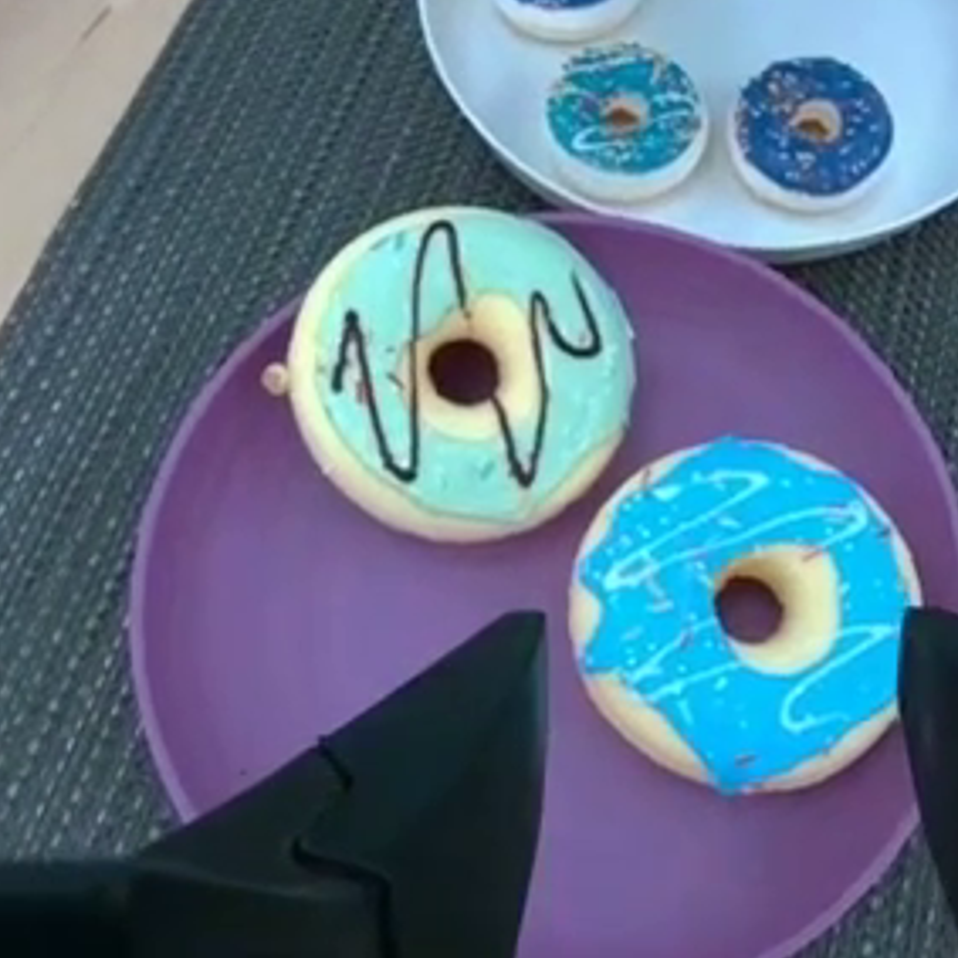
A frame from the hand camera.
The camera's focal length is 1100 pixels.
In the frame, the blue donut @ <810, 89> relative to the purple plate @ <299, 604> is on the right.
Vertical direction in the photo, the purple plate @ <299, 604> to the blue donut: up.
